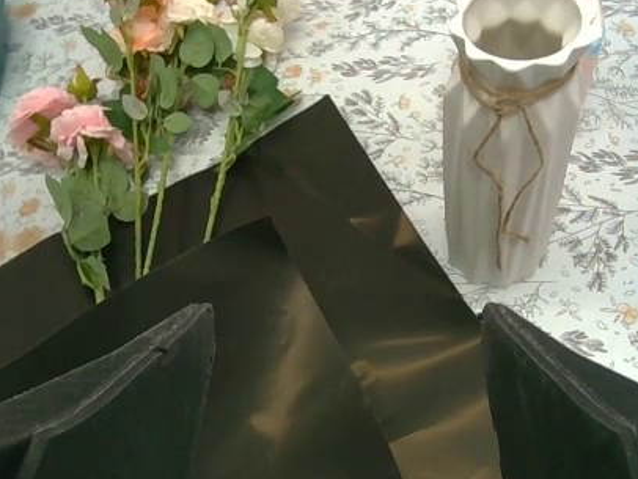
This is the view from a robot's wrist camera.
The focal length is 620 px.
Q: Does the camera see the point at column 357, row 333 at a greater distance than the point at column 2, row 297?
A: No.
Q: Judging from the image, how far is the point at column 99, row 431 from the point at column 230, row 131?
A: About 52.7 cm.
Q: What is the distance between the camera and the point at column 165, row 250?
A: About 56.2 cm.
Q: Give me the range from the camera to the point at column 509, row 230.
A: About 39.5 cm.
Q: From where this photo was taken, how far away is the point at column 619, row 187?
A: About 51.0 cm.
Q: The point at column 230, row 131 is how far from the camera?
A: About 59.4 cm.
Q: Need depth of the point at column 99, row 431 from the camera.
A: About 8.6 cm.
